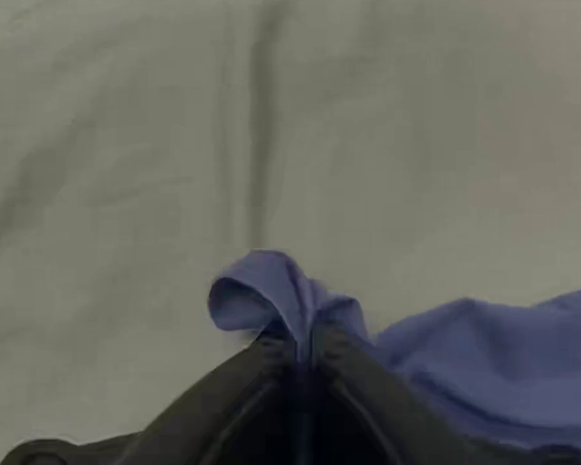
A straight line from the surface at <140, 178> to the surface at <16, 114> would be 3.7 inches long.
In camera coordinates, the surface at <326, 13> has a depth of 7.5 inches.
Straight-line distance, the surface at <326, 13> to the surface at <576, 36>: 8.1 inches.
